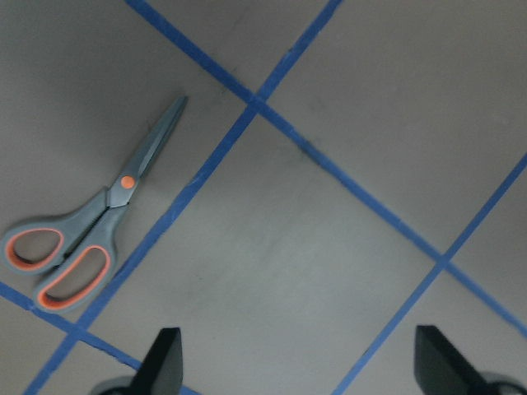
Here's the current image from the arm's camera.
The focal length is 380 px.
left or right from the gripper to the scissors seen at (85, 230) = left
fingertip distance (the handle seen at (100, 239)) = 20.1 centimetres
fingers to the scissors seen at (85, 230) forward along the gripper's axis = 14.0 centimetres
